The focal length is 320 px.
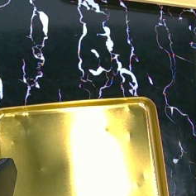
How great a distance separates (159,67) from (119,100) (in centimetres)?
6.6

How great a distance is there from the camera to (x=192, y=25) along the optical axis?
394mm

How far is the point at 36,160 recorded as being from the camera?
326mm

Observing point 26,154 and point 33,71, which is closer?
point 26,154

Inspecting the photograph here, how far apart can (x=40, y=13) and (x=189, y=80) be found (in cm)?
18.4

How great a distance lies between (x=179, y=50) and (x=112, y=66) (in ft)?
0.276

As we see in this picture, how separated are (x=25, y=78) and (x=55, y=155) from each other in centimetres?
8.6

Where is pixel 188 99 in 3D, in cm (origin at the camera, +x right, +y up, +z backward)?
(10.5, -0.2, -37.4)

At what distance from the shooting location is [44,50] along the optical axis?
1.157 feet

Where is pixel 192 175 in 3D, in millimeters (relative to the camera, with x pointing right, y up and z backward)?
(107, -87, -356)

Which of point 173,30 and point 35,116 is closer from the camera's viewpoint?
point 35,116

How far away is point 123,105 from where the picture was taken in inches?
13.92

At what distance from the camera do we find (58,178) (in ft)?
1.070

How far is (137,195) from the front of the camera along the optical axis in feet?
1.108

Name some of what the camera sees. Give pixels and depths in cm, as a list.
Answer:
- gold lid [81, 192]: 32.8 cm

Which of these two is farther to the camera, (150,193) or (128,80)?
(128,80)

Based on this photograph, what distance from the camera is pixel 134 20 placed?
1.249 feet

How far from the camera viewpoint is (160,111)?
0.364m
